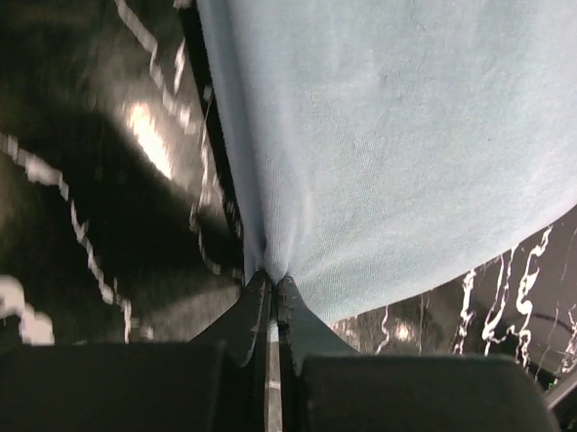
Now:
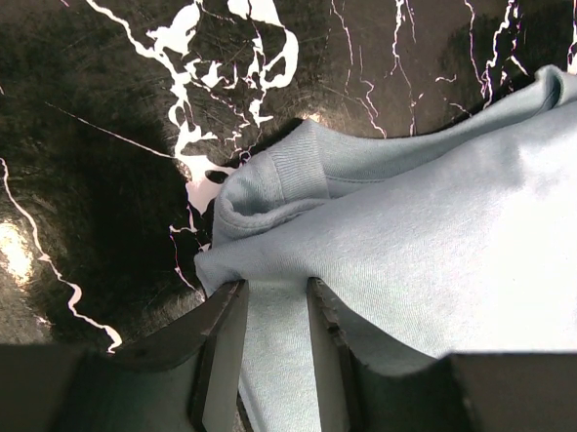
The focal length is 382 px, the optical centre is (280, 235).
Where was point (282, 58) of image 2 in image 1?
out of view
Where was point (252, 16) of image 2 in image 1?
out of view
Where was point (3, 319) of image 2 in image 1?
out of view
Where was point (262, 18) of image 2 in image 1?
out of view
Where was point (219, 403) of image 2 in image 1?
on the gripper
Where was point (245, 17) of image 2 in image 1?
out of view
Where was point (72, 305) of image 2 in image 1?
out of view
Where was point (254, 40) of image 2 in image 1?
out of view
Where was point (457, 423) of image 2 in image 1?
on the gripper
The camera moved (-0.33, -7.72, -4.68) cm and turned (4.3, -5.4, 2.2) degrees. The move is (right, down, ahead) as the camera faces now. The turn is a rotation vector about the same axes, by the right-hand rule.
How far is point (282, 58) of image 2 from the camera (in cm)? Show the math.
Match in image 1: out of view, so can't triangulate
Estimated depth ≈ 14.1 cm
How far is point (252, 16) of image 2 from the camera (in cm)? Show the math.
Match in image 1: out of view, so can't triangulate
Estimated depth ≈ 13.2 cm
